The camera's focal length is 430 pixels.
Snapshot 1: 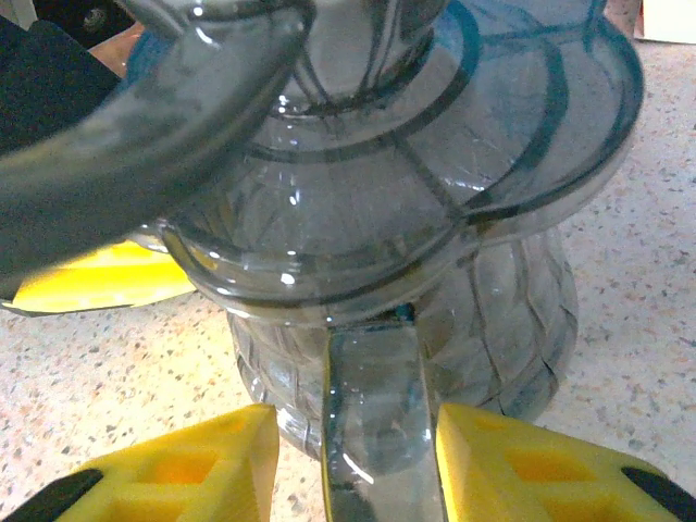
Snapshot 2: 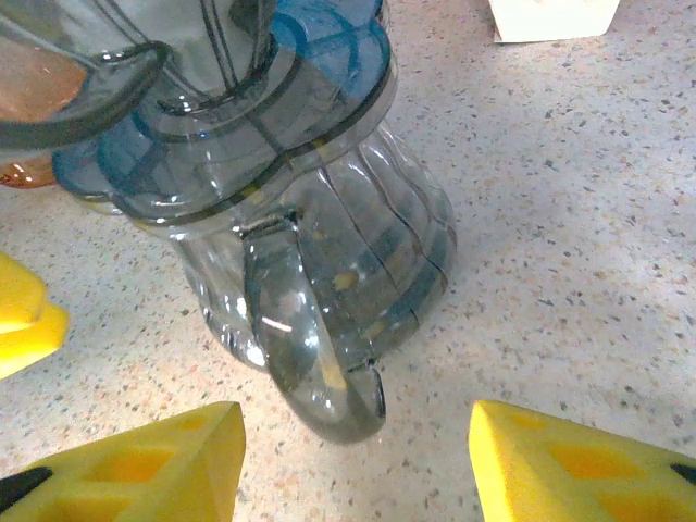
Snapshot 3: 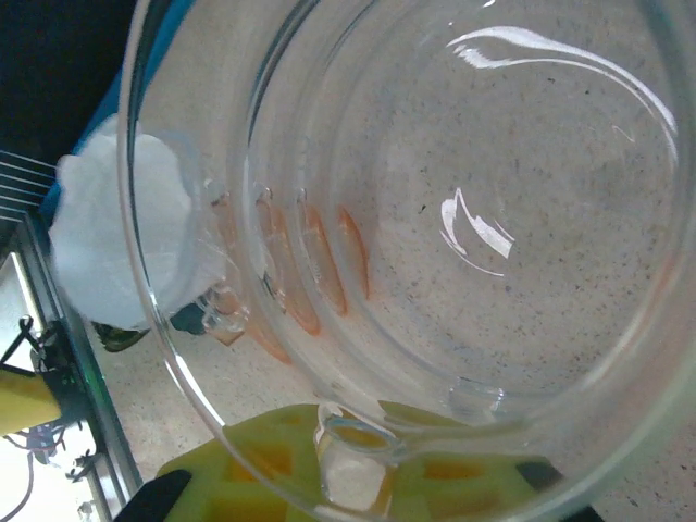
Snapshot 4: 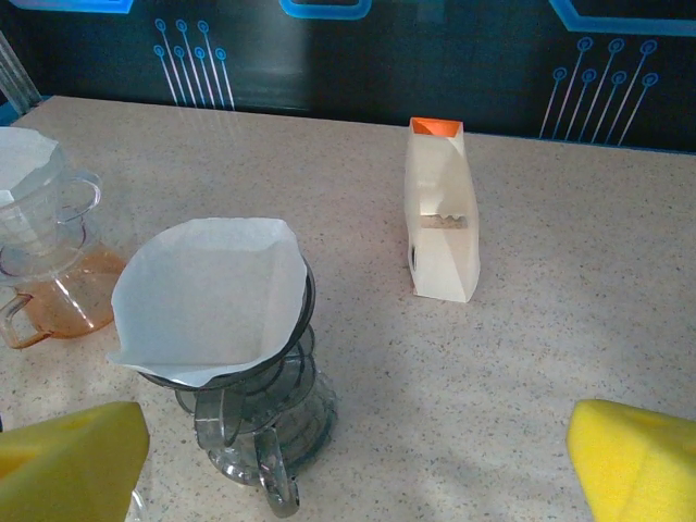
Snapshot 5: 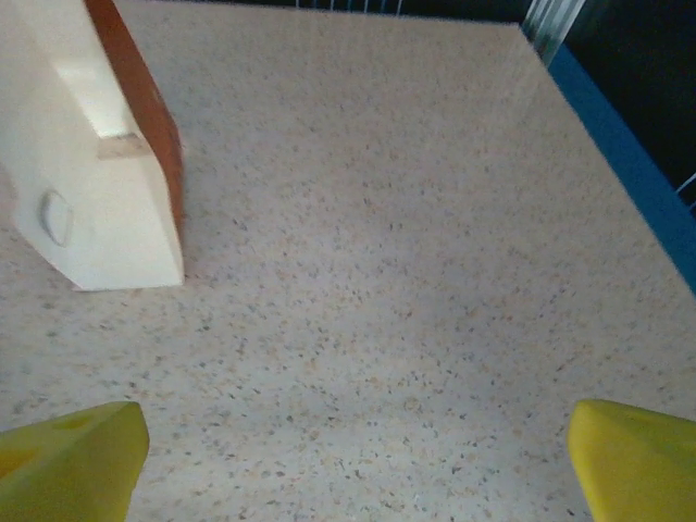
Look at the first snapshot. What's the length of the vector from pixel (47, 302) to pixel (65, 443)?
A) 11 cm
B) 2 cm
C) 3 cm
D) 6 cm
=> D)
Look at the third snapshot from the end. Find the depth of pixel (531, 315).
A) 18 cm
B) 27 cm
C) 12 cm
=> B)
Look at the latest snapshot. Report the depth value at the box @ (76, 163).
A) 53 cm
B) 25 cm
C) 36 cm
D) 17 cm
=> B)
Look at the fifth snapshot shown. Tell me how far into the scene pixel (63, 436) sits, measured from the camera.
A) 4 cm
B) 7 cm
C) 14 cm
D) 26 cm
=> B)
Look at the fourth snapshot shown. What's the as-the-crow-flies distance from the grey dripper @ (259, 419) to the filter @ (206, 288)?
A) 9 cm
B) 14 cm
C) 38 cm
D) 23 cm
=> A)
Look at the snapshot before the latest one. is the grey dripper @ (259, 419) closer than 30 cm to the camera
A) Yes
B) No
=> A)
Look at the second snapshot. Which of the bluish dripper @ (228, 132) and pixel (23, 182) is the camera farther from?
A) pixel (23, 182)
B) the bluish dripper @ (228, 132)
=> A)
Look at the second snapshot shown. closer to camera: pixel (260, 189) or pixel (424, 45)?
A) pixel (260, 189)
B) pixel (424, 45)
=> A)
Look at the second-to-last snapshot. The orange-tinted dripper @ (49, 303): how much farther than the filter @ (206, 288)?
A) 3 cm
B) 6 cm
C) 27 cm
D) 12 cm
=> D)
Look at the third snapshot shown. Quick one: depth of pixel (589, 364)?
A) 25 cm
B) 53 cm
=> A)
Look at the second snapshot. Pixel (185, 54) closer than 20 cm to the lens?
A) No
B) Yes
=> B)
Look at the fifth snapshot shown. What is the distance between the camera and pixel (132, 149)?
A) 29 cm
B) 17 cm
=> A)
